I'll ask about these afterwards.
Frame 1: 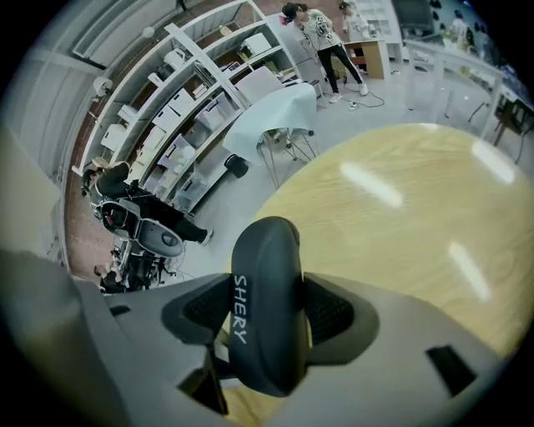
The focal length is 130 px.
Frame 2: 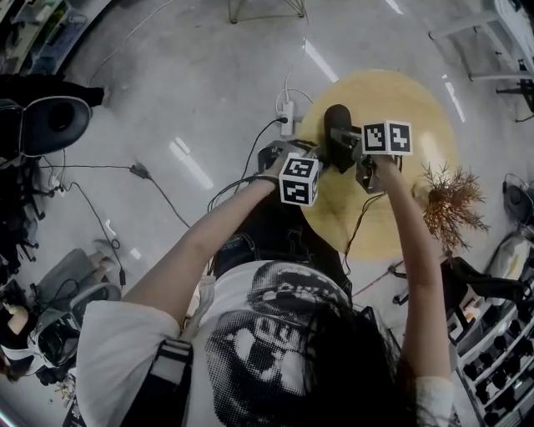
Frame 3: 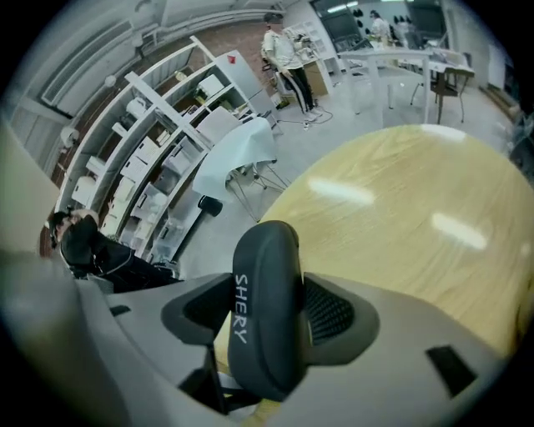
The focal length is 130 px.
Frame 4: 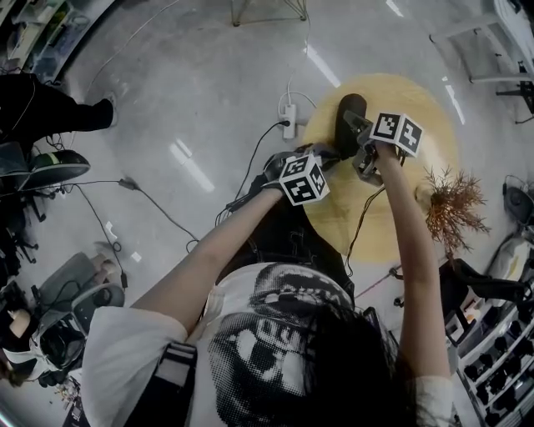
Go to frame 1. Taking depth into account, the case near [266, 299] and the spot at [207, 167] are 233 cm apart.
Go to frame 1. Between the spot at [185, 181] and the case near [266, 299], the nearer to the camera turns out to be the case near [266, 299].
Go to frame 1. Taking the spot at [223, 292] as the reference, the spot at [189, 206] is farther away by 169 cm.
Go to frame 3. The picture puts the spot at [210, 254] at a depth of 136 cm.
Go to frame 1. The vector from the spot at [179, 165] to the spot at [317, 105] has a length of 215 cm.
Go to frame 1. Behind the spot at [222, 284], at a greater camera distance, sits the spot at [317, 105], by 142 cm.
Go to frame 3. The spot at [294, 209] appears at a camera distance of 17 cm.
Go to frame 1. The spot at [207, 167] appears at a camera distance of 201 cm.
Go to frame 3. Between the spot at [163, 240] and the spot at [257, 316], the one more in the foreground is the spot at [257, 316].
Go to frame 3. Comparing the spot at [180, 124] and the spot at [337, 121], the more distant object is the spot at [337, 121].
